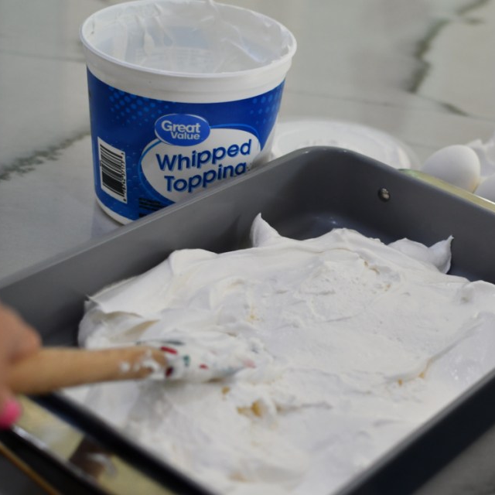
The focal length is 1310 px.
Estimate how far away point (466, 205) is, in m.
0.99
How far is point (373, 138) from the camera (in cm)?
121.3
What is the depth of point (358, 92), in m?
1.32
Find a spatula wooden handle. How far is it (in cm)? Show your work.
Location: (83, 367)
Edges: (9, 377), (165, 356)
Size in the image = sqrt((165 - 9)^2 + (377 - 356)^2) = 157 px
Physical size ≈ 8.7 cm
Distance from the camera = focal length * physical size / size in the image = 1310 * 8.7 / 157 = 72.6 cm
